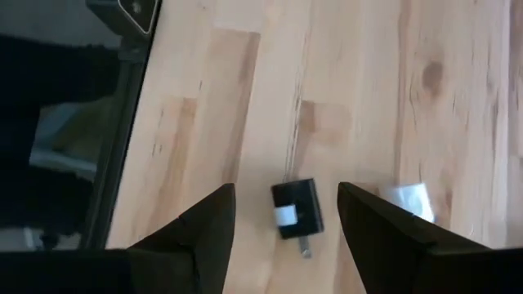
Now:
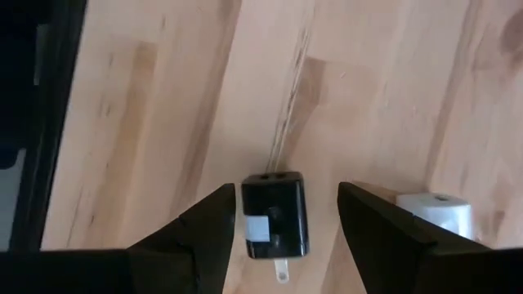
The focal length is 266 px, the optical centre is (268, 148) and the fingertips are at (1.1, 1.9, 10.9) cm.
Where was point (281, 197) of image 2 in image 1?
[300, 193]
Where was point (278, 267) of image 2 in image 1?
[302, 244]
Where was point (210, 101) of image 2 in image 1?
[237, 137]
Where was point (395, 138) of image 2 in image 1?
[369, 150]
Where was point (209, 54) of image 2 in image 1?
[234, 104]
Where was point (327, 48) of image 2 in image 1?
[315, 94]
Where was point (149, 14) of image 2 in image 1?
[190, 79]
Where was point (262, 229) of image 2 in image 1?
[290, 215]
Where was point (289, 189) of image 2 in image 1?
[305, 186]
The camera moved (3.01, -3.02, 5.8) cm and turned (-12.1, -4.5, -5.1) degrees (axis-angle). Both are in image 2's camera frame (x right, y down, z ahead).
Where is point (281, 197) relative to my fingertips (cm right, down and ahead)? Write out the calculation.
In image 1: (300, 193)
Lens distortion: small
Without the rotation = (300, 193) rotated by (12.1, 4.5, 5.1) degrees = (319, 140)
Shift in y = 140 - 197 = -57 px
Pixels from centre = 140 - 148 = -8 px
Depth = (focal length · move down - pixels from centre · move ahead) / shift = (266 · (-3.02) - (-8) · 5.8) / (-57) = (-803.32 - (-46.4)) / (-57) = -756.92 / (-57) = 13.3 cm
Right of the camera = (x - centre x) · depth / focal length = (281 - 268) · 13.3 / 266 = 0.7 cm
Down from the camera = (y - centre y) · depth / focal length = (197 - 148) · 13.3 / 266 = 2.5 cm
From the fingertips = (right, down, depth) - fingertips = (0.7, 2.5, 13.3) - (1.1, 1.9, 10.9) = (-0.4, 0.6, 2.4) cm
Between the fingers? no
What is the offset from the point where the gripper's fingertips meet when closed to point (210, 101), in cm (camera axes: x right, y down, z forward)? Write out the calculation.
In image 1: (237, 137)
Lens distortion: small
Without the rotation = (237, 137) rotated by (12.1, 4.5, 5.1) degrees = (261, 78)
Shift in x = 261 - 210 = 51 px
Pixels from centre = 261 - 268 = -7 px
Depth = (focal length · move right - pixels from centre · move ahead) / shift = (266 · 3.01 - (-7) · 5.8) / 51 = (800.66 - (-40.6)) / 51 = 841.26 / 51 = 16.5 cm
Right of the camera = (x - centre x) · depth / focal length = (210 - 268) · 16.5 / 266 = -3.6 cm
Down from the camera = (y - centre y) · depth / focal length = (101 - 148) · 16.5 / 266 = -2.9 cm
From the fingertips = (right, down, depth) - fingertips = (-3.6, -2.9, 16.5) - (1.1, 1.9, 10.9) = (-4.7, -4.8, 5.6) cm
Between the fingers? no
